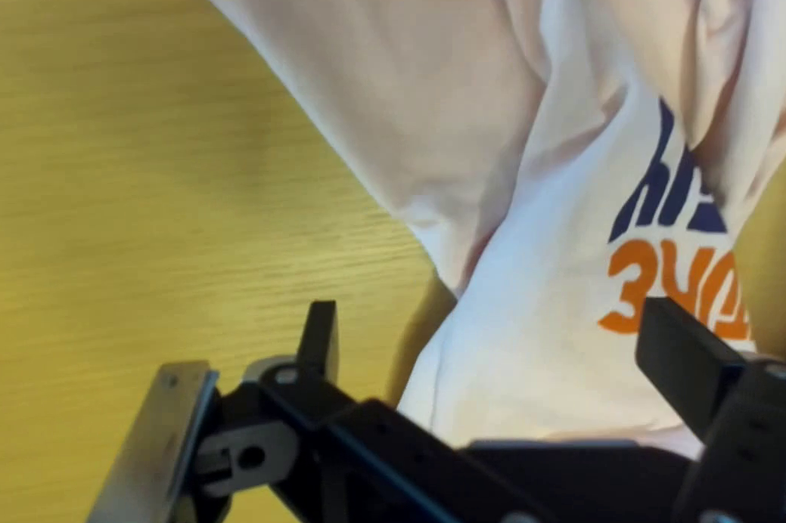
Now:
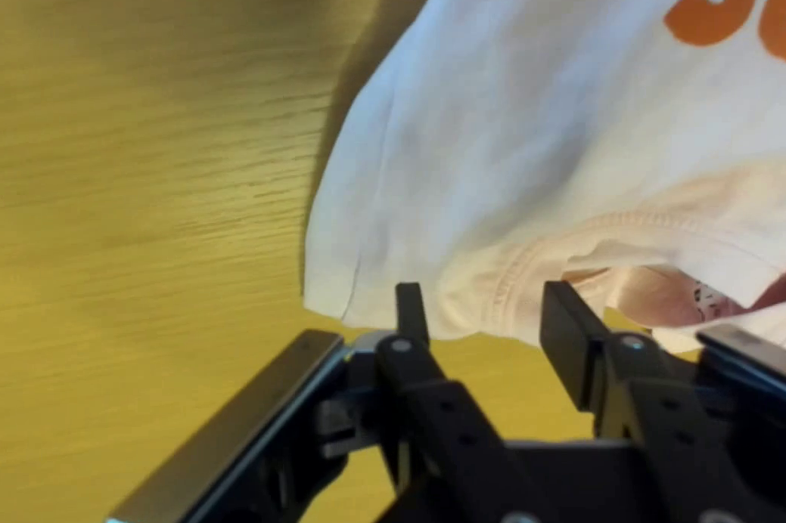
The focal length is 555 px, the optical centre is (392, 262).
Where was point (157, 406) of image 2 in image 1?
out of view
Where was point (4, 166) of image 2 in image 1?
[128, 391]
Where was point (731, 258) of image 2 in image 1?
hidden
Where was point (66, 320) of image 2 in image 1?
hidden
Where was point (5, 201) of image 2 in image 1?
[122, 412]
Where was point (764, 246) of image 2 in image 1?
hidden
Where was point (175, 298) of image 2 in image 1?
hidden
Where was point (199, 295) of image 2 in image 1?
hidden
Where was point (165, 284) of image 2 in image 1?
hidden
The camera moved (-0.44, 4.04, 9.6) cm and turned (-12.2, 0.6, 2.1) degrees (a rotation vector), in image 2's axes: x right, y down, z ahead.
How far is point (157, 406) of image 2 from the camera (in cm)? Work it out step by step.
In image 1: out of view, so can't triangulate
Estimated depth ~ 27.7 cm
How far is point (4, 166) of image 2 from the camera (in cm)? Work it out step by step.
In image 1: (128, 391)
Lens distortion: small
Corrected for the turn = (128, 391) rotated by (12.2, -0.6, -2.1) degrees = (131, 280)
Parallax in x = 131 - 4 = 127 px
Pixels from centre = 131 - 392 = -261 px
Depth = (focal length * move right - pixels from centre * move ahead) / parallax = (555 * (-0.44) - (-261) * 9.6) / 127 = (-244.2 - (-2505.6)) / 127 = 2261.4 / 127 = 17.8 cm
